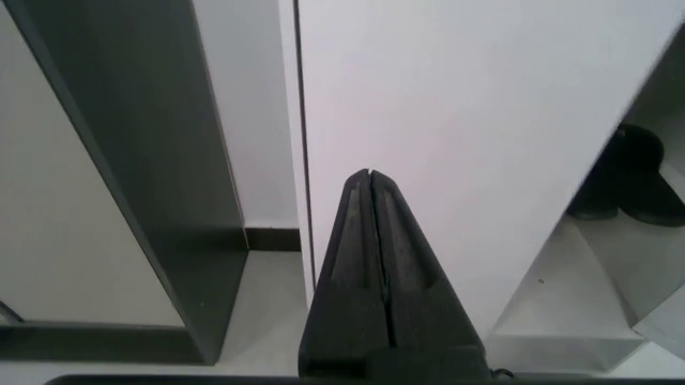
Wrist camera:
Q: Do you have the dark slippers in sight? (Y/N)
A: Y.
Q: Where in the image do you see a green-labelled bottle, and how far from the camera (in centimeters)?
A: Not found.
Q: Next, the distance between point x=551, y=34 and point x=70, y=96. Report lengths in centimeters.
A: 33.6 cm.
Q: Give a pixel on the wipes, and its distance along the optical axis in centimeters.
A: No wipes visible.
